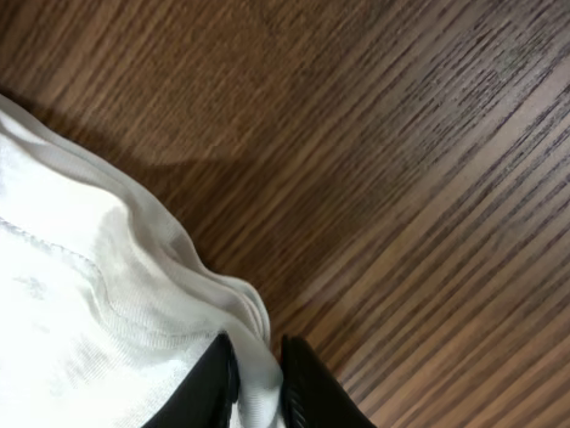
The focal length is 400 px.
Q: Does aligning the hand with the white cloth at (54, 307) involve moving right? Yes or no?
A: No
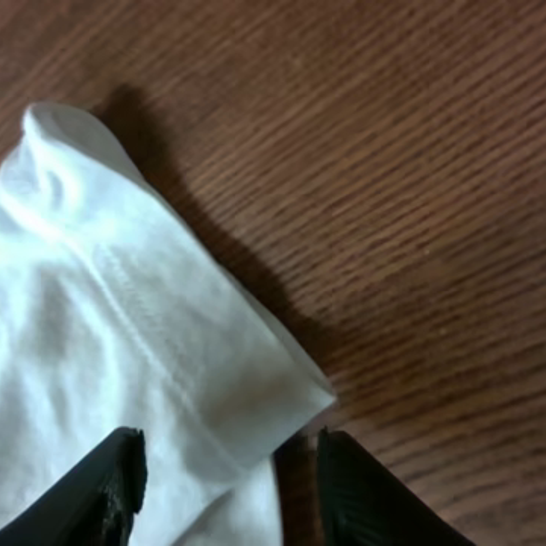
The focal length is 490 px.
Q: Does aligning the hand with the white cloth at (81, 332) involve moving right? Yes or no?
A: No
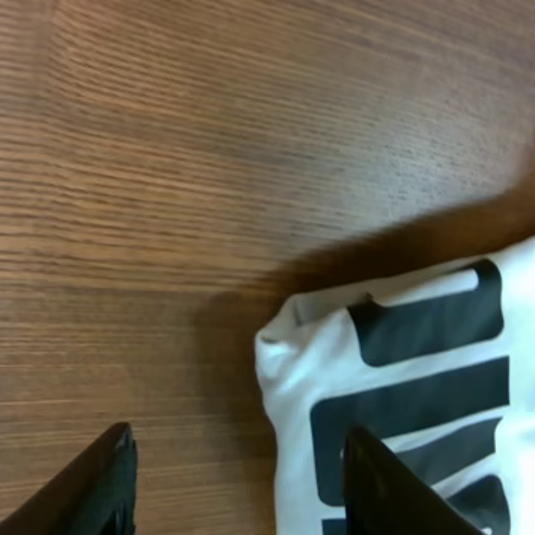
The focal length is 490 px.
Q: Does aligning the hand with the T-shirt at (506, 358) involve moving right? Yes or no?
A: Yes
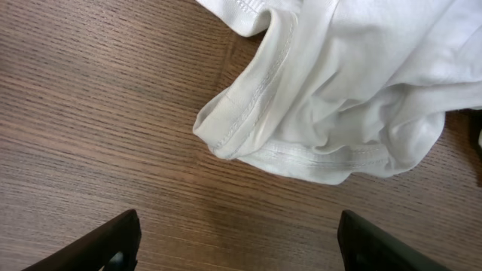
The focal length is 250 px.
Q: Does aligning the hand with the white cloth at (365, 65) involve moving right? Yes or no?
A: Yes
